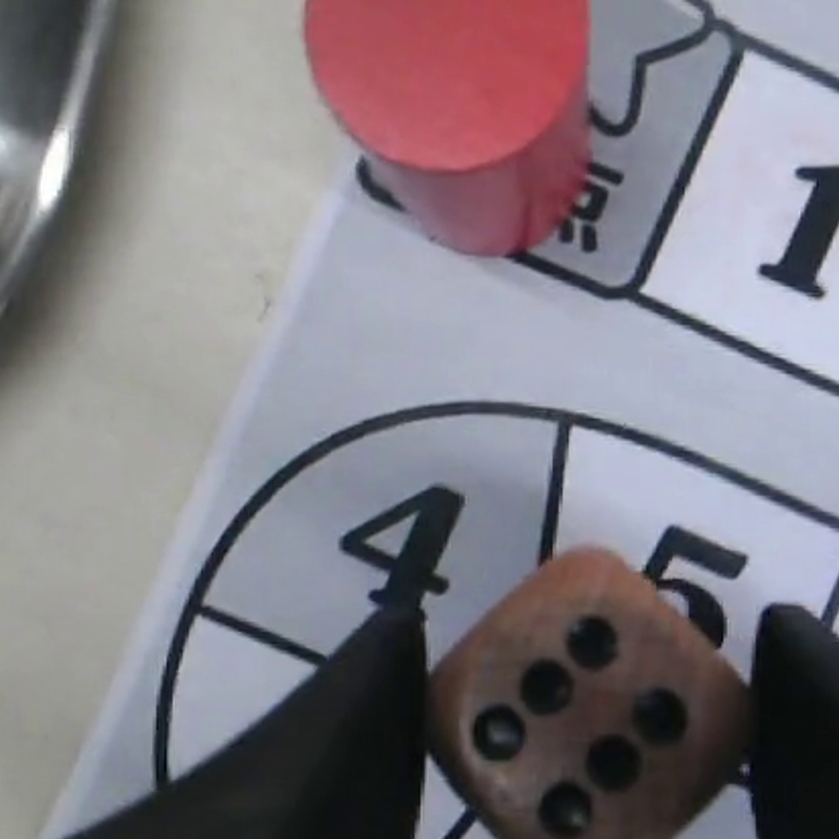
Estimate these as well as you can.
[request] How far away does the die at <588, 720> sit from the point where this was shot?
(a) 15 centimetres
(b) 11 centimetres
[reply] (b)
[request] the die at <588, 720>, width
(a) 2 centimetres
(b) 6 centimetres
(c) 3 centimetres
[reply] (c)
